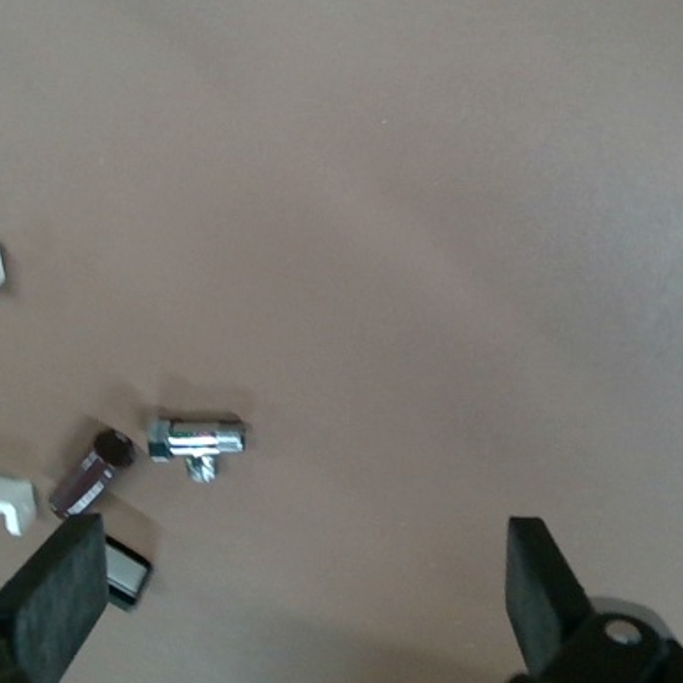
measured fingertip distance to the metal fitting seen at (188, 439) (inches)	10.7
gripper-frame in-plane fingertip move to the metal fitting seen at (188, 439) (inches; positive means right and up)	-3.5, -1.9
